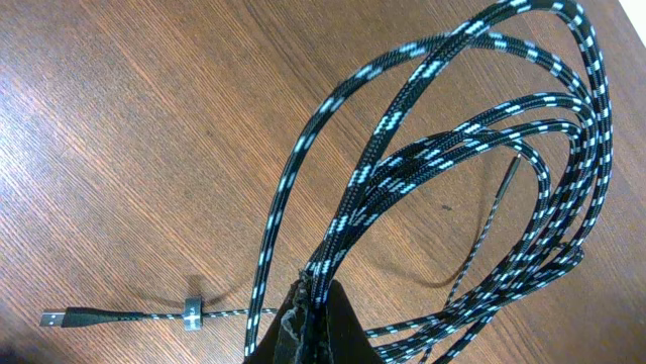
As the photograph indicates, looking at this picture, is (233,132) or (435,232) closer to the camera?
(233,132)

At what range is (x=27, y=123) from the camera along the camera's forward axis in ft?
0.818

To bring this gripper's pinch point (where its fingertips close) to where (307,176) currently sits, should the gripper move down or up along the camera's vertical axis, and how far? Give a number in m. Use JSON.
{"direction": "up", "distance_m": 0.040}

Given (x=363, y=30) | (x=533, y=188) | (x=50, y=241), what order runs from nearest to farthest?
(x=50, y=241), (x=363, y=30), (x=533, y=188)

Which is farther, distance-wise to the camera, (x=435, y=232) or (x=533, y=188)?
(x=533, y=188)

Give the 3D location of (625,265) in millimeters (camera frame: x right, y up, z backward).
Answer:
(395, -108, -424)

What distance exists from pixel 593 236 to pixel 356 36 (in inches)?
15.09

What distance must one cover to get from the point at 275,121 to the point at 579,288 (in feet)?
1.379

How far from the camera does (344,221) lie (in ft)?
0.284

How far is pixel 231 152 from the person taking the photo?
0.954ft

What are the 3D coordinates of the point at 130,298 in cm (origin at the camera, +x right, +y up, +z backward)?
(-15.8, -9.5, -26.6)

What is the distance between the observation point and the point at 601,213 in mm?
416

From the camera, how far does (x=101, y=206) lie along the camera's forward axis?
0.858 feet

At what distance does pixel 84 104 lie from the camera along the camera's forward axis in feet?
0.853

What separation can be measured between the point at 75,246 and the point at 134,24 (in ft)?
0.613

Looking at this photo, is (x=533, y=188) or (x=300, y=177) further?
(x=533, y=188)

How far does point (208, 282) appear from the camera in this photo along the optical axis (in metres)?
0.283

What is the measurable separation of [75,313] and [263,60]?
26.1 cm

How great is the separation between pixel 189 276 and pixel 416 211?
0.227 m

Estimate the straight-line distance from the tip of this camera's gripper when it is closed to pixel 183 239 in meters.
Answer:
0.218

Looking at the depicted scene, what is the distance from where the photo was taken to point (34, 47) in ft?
0.830

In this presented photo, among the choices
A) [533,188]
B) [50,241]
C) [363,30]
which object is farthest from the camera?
[533,188]

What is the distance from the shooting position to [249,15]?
29.8 centimetres

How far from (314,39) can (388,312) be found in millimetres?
280

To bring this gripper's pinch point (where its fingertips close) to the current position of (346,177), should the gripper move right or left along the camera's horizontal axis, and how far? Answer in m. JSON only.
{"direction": "right", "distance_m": 0.024}

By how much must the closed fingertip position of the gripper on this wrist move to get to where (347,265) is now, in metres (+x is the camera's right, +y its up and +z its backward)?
(0.025, -0.047, -0.225)

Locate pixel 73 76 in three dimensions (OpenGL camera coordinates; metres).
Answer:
(-0.200, 0.085, -0.259)
